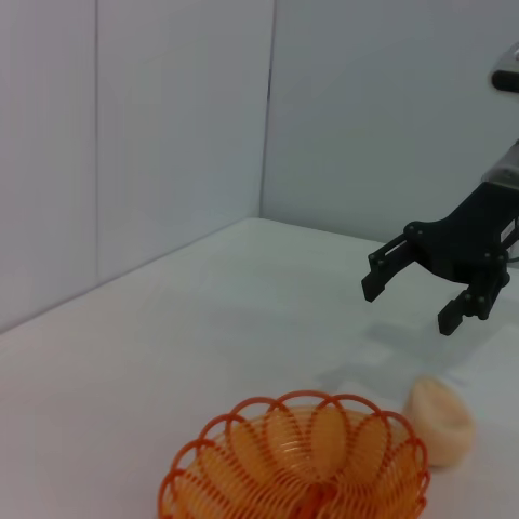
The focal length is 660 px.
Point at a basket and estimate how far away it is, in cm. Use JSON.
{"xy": [325, 403], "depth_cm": 42.9}
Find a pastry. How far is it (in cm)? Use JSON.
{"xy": [443, 423], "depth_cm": 45.1}
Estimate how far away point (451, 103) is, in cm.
89.0
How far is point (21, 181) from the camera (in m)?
0.544
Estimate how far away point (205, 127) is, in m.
0.801
